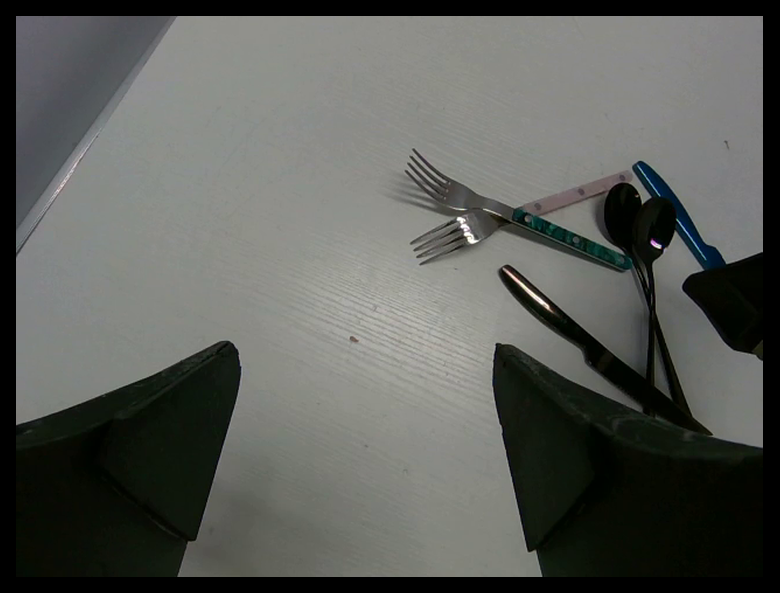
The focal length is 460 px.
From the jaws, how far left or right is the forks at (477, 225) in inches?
3.3in to the right.
